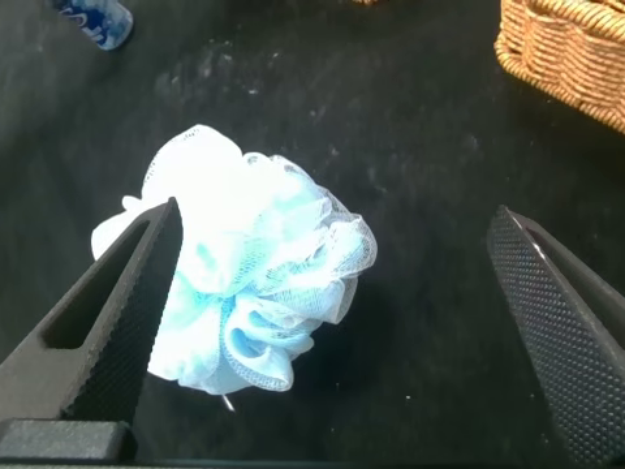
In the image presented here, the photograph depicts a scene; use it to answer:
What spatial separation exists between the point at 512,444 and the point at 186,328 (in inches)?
6.55

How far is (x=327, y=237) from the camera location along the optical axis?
0.204m

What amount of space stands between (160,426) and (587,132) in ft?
1.049

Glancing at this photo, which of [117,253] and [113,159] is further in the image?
[113,159]

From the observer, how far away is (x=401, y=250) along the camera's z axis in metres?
0.256

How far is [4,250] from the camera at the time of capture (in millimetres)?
411

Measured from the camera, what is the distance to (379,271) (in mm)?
258

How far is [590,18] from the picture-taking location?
18.3 cm

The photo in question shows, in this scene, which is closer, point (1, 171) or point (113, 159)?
point (113, 159)

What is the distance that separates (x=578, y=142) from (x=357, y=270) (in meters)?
0.147

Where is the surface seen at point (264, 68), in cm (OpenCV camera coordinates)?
(-3.9, -13.7, 34.8)

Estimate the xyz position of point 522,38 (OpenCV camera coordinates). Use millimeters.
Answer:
(120, -112, 243)

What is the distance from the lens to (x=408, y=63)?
296mm

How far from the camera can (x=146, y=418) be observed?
0.288 m

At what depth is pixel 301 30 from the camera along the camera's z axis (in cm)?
34.5

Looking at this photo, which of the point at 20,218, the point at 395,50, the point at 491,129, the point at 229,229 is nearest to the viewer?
the point at 229,229

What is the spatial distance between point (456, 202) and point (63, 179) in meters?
0.367

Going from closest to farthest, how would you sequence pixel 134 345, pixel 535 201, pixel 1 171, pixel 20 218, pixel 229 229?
pixel 134 345, pixel 229 229, pixel 535 201, pixel 20 218, pixel 1 171

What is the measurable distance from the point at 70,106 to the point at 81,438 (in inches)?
18.62

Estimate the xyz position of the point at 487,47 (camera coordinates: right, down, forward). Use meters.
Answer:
(0.113, -0.121, 0.276)

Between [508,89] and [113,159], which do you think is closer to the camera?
[508,89]

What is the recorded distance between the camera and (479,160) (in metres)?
0.255

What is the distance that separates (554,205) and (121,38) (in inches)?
17.07
